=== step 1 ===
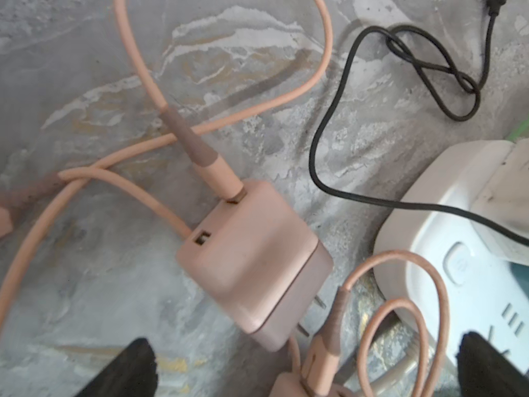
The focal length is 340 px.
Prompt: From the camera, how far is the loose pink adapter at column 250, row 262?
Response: roughly 0.120 m

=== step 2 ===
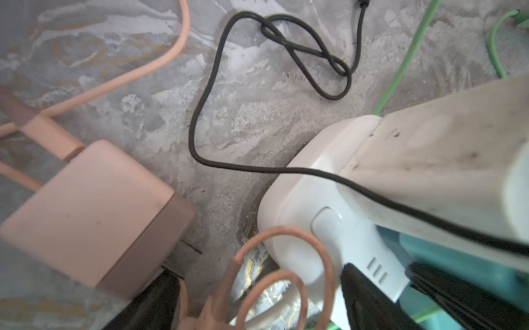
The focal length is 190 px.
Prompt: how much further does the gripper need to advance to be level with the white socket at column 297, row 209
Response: roughly 0.005 m

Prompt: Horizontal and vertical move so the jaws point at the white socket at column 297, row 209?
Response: right: 0.018 m, then up: 0.035 m

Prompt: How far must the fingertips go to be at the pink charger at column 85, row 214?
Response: roughly 0.076 m

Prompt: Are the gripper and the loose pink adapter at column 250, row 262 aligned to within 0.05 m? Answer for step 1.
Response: yes

